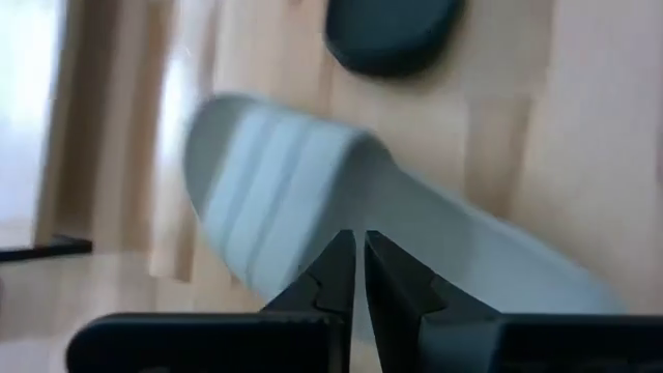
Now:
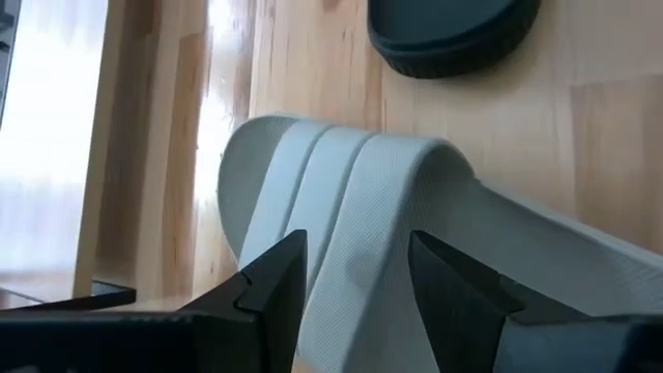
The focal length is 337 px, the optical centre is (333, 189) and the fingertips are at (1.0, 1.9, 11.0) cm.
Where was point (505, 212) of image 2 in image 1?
[412, 190]
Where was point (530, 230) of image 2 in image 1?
[429, 204]
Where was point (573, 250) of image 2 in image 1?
[456, 219]
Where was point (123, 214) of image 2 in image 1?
[80, 170]
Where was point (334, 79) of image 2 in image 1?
[293, 66]
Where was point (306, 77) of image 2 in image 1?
[268, 61]
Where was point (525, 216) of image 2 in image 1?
[427, 193]
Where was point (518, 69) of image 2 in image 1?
[437, 78]
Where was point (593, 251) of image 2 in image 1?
[468, 221]
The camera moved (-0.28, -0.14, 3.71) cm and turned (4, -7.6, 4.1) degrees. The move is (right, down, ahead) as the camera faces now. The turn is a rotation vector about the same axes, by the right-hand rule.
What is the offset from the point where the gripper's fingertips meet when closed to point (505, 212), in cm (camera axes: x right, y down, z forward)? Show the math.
Match in image 1: (412, 190)
Lens distortion: small
Corrected for the turn = (412, 190) rotated by (-4, 7.6, -4.1) degrees = (462, 207)
Parallax in x = 462 − 505 = -43 px
Pixels from centre = 462 − 333 = 129 px
Depth = (focal length × move right − pixels from centre × move ahead) ÷ parallax = (337 × (-0.28) − 129 × 3.71) ÷ (-43) = (-94.36 − 478.59) ÷ (-43) = -572.95 ÷ (-43) = 13.3 cm
Right of the camera = (x − centre x) × depth ÷ focal length = (505 − 333) × 13.3 ÷ 337 = 6.8 cm
Down from the camera = (y − centre y) × depth ÷ focal length = (212 − 189) × 13.3 ÷ 337 = 0.9 cm
From the fingertips = (right, down, depth) − fingertips = (6.8, 0.9, 13.3) − (1.0, 1.9, 11.0) = (5.8, -1.0, 2.3) cm
Is that point where the fingertips would close? no
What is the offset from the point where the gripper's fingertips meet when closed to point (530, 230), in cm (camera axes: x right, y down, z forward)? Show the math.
Match in image 1: (429, 204)
Lens distortion: small
Corrected for the turn = (429, 204) rotated by (-4, 7.6, -4.1) degrees = (482, 220)
Parallax in x = 482 − 530 = -48 px
Pixels from centre = 482 − 333 = 149 px
Depth = (focal length × move right − pixels from centre × move ahead) ÷ parallax = (337 × (-0.28) − 149 × 3.71) ÷ (-48) = (-94.36 − 552.79) ÷ (-48) = -647.15 ÷ (-48) = 13.5 cm
Right of the camera = (x − centre x) × depth ÷ focal length = (530 − 333) × 13.5 ÷ 337 = 7.9 cm
Down from the camera = (y − centre y) × depth ÷ focal length = (230 − 189) × 13.5 ÷ 337 = 1.6 cm
From the fingertips = (right, down, depth) − fingertips = (7.9, 1.6, 13.5) − (1.0, 1.9, 11.0) = (6.9, -0.3, 2.5) cm
Is that point where the fingertips would close? no
